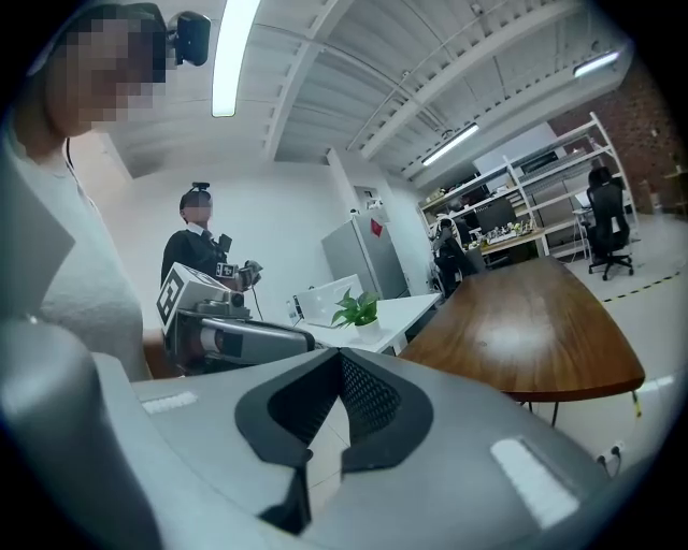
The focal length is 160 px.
- Between point (484, 361) and point (366, 327), which is nearer the lens?
= point (484, 361)
- Point (479, 341) from point (366, 327), distance in cm? Leave out the unit.
= 36.9
- Tell me how far into the scene point (399, 158) sits, measured from the camera. (in cm) Leave out the unit.
= 276.4
- How far are point (477, 303) and point (346, 161) from each other in cm? Leave out the unit.
= 239.6
- I'd like the distance from the camera to point (346, 161). (in cm) Leave out the unit.
= 212.0
- Give the depth of point (412, 202) relative to the camera. (in cm) Leave out the unit.
= 311.0
- Estimate how far from the lens point (479, 341) is. (in cm) Leave out the unit.
= 35.2
- Find out if point (477, 303) is farther than 20 cm from the camera
= Yes.
